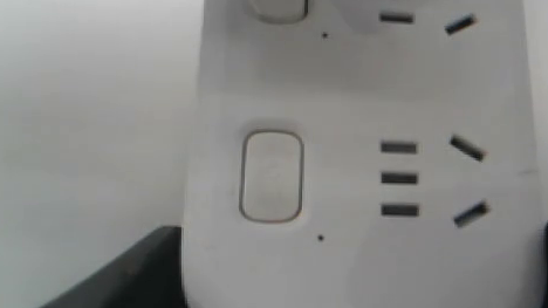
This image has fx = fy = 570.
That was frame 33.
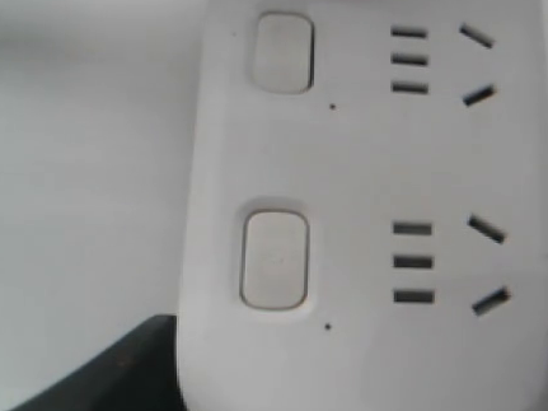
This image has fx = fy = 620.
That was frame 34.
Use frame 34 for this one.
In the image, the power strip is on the right.
